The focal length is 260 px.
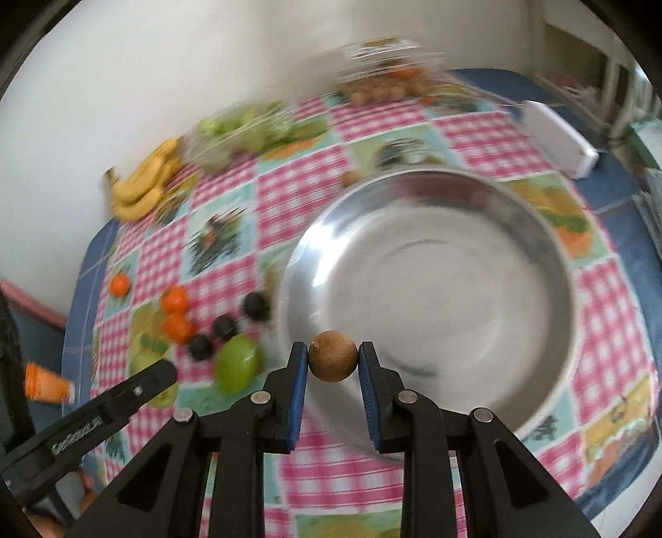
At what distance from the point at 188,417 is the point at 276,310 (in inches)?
5.07

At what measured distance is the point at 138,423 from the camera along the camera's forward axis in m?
0.222

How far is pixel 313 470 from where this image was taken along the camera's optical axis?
0.159 m

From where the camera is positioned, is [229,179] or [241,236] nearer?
[241,236]

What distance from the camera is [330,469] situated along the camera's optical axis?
0.515 ft

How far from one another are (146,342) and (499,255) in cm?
41.4

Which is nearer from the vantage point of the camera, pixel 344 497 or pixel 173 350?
pixel 344 497

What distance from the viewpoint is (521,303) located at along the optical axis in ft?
0.530

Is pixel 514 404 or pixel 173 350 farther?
pixel 173 350

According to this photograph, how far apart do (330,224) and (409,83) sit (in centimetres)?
30.7

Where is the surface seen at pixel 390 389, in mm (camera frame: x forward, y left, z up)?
(83, -21, -37)

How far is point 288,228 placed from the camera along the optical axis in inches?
10.35

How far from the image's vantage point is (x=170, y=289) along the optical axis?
24.5cm

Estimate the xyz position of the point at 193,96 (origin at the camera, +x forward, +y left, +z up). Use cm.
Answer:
(33.1, 26.0, 35.7)

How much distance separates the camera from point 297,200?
27.5cm

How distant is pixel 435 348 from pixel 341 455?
10.7 centimetres

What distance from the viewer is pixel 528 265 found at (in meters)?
0.165

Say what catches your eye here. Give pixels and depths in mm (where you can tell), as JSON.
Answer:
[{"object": "small round brown fruit", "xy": [333, 361], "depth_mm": 112}, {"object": "steel bowl", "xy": [437, 215], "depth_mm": 213}, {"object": "white box", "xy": [558, 136]}]
